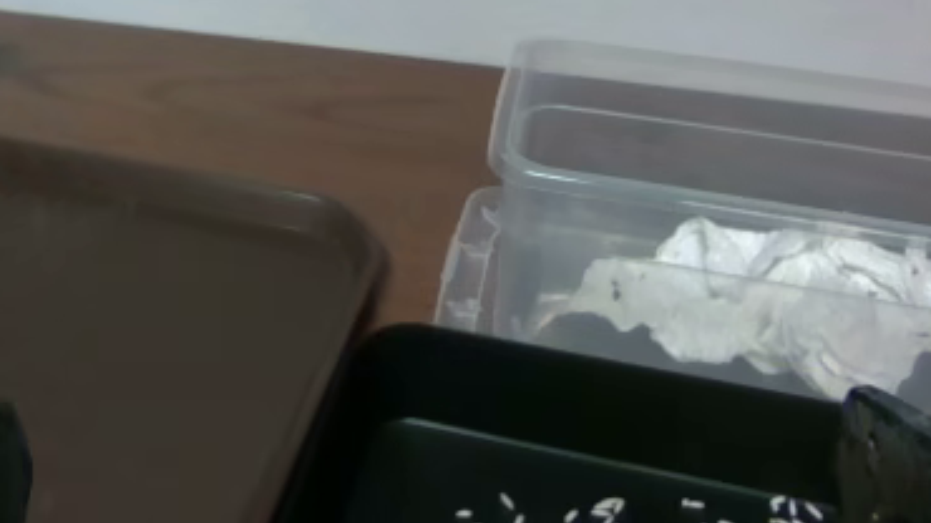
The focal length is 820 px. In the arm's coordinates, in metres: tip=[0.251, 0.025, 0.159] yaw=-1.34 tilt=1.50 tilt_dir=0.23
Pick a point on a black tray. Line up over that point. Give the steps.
Black tray: pixel (466, 418)
Spot straight below the gripper: below the image
Gap right in the image ~ 0.027 m
Gap up in the image ~ 0.161 m
Image right, in the arm's axes = (cos(yaw), sin(yaw)) = (cos(-1.34), sin(-1.34)) = (0.229, -0.973)
Image up, in the arm's axes = (-sin(yaw), cos(yaw)) = (0.973, 0.229)
Move = gap right * image right + gap up * image up = 0.027 * (0.229, -0.973) + 0.161 * (0.973, 0.229) = (0.163, 0.011) m
Goal = tip + move = (0.251, 0.025) + (0.163, 0.011) = (0.414, 0.036) m
Length of the move = sqrt(0.163**2 + 0.011**2) = 0.163 m
Lined up already (within 0.02 m)? 0.163 >= 0.02, so no
